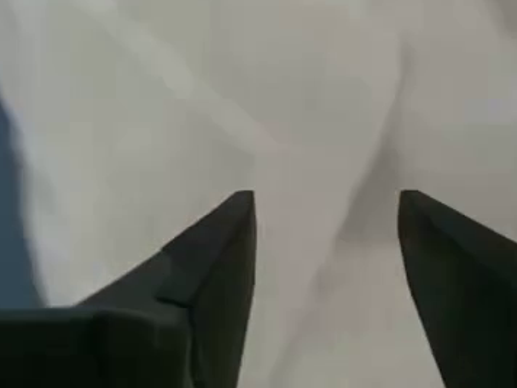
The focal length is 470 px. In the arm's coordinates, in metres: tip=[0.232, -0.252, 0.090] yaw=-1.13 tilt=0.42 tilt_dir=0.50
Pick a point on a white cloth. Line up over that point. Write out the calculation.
White cloth: at (326, 35)
Where the gripper would land: (313, 192)
Error right in the image: about 0.005 m
Error up in the image: about 0.063 m
Image right, in the arm's axes = (cos(yaw), sin(yaw)) = (cos(-1.13), sin(-1.13)) = (0.427, -0.904)
Image up, in the arm's axes = (-sin(yaw), cos(yaw)) = (0.904, 0.427)
Move = error right * image right + error up * image up = 0.005 * (0.427, -0.904) + 0.063 * (0.904, 0.427) = (0.059, 0.022) m
Goal = tip + move = (0.232, -0.252) + (0.059, 0.022) = (0.291, -0.230) m
Distance to move = sqrt(0.059^2 + 0.022^2) = 0.063 m
Lined up already (within 0.02 m)? 0.063 >= 0.02, so no
